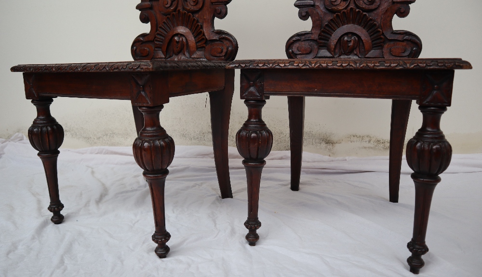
camera distance the spot at pixel column 217, row 105 minus the fluted bulbous leg at pixel column 155, row 169: 34 cm
camera distance the spot at pixel column 155, row 41 minus the carved corner block at pixel column 149, row 89: 47 cm
dist the carved corner block at pixel column 149, row 89 to the tapered leg at pixel column 425, row 176: 60 cm
the tapered leg at pixel column 425, row 176 z distance from camera: 104 cm
depth to the spot at pixel column 65, row 78: 121 cm
depth at the spot at pixel column 353, row 90: 108 cm
real distance the spot at pixel column 65, row 78 to the fluted bulbous leg at pixel column 155, row 169: 34 cm
measured distance the spot at pixel column 353, row 90 to the spot at pixel column 155, row 41: 69 cm
